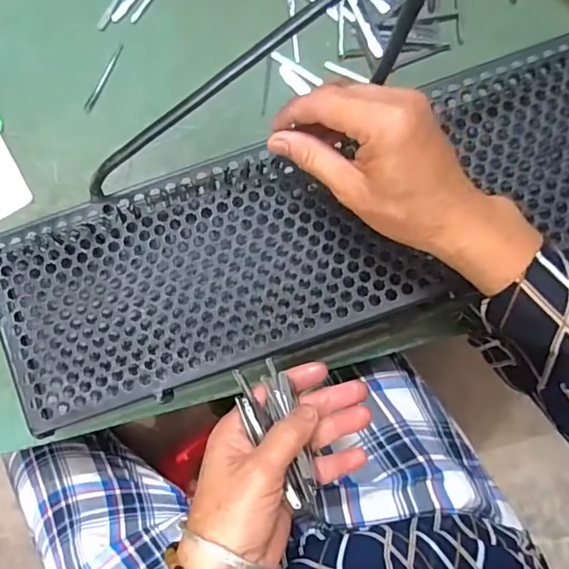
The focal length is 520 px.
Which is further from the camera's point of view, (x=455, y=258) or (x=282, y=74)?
(x=282, y=74)

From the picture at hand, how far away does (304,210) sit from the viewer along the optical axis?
0.371 metres

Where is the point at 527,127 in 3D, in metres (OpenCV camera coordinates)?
(0.163, -0.107, 0.397)

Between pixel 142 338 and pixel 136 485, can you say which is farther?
pixel 136 485

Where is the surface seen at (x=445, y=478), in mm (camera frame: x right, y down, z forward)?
(123, 156, 426)

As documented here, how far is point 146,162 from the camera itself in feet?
1.423

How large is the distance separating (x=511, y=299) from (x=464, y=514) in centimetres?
20.3

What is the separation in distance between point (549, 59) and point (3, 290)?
0.419 meters

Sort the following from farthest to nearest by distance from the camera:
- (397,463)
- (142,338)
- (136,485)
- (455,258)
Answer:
(136,485)
(397,463)
(142,338)
(455,258)

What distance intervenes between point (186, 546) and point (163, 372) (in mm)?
113

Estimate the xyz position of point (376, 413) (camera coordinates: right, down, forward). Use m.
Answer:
(0.073, 0.111, 0.447)

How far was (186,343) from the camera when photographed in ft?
1.132

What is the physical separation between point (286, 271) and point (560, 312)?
160 mm

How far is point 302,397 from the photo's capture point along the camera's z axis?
334 mm

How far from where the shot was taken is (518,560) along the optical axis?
0.399 meters

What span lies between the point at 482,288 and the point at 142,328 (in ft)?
0.701

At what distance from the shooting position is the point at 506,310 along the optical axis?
0.316 metres

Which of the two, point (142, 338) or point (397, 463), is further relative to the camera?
point (397, 463)

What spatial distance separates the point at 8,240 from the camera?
1.132ft

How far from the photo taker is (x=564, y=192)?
39.2 centimetres

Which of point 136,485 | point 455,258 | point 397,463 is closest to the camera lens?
point 455,258

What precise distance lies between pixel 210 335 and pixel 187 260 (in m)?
0.055

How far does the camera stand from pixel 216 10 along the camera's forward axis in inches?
18.20
